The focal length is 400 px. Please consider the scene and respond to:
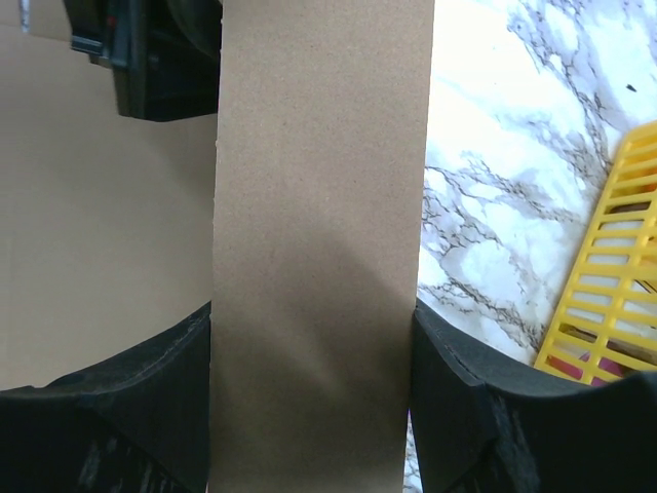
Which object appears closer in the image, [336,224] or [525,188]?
[336,224]

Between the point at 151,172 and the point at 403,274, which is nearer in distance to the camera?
the point at 403,274

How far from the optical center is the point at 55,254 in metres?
0.266

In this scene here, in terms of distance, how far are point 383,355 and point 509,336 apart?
0.879 ft

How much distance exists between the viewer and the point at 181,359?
91mm

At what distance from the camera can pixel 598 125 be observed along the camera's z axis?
1.137 ft

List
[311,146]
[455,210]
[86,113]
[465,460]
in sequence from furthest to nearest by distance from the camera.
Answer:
[455,210], [86,113], [311,146], [465,460]

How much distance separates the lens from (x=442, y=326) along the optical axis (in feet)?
0.350

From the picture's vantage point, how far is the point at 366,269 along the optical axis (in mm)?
115

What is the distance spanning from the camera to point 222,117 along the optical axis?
4.19 inches

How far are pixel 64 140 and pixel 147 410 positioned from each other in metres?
0.256

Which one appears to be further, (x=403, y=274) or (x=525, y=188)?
(x=525, y=188)

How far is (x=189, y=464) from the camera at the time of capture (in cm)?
9.4

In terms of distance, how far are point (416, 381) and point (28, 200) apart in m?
0.276

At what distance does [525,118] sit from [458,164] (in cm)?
7.2

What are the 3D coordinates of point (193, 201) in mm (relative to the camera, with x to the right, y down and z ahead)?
(-96, -33, 281)

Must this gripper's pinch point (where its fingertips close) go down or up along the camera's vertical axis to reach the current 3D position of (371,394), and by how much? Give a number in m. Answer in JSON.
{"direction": "down", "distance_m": 0.024}

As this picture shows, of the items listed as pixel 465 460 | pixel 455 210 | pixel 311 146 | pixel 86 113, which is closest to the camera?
pixel 465 460

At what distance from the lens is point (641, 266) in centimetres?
27.6

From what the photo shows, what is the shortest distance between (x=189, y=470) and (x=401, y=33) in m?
0.125

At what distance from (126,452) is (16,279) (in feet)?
0.858

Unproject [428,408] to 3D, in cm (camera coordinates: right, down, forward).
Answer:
(2.3, 3.8, 9.5)

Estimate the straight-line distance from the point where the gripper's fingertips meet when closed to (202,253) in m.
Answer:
0.162

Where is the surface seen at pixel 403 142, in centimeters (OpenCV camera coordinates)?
(2.0, -3.0, 11.3)

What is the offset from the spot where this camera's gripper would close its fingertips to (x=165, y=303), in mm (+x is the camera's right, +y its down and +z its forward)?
(-110, 19, 134)

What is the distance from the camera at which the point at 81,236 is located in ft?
0.881

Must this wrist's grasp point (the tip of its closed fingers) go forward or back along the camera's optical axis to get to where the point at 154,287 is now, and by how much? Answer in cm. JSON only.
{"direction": "forward", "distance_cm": 13.1}
